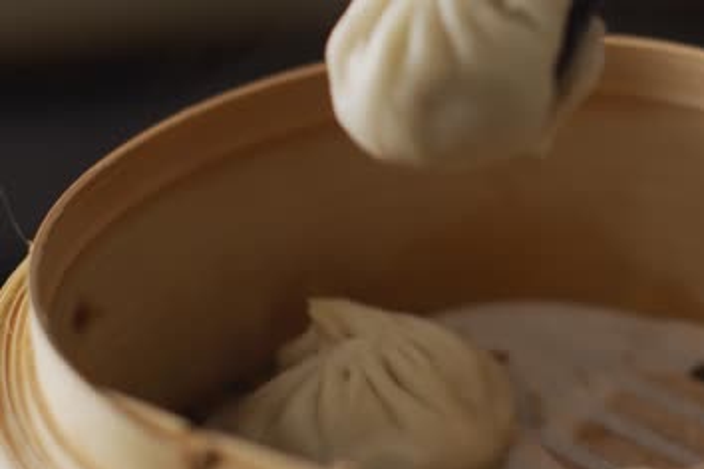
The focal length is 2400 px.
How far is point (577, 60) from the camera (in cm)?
38.6
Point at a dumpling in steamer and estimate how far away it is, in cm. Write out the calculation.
Pixel: (384, 400)
Opposite edges: (229, 408), (512, 416)
Size in pixels = √((512 − 229)² + (416 − 408)²) = 283 px
Physical size ≈ 5.3 cm
Distance = focal length × physical size / size in pixels = 2400 × 5.3 / 283 = 44.9 cm
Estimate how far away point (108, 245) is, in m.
0.43
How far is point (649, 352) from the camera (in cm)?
48.8
